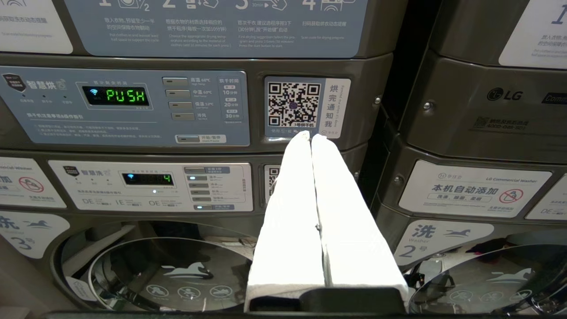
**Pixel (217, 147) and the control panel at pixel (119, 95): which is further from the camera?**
Pixel (217, 147)

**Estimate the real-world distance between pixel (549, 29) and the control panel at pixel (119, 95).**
45.7 cm

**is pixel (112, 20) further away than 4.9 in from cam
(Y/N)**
Y

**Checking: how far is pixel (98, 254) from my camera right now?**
58.9 cm

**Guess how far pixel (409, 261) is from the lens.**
58.0 cm

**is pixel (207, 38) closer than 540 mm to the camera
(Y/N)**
Y

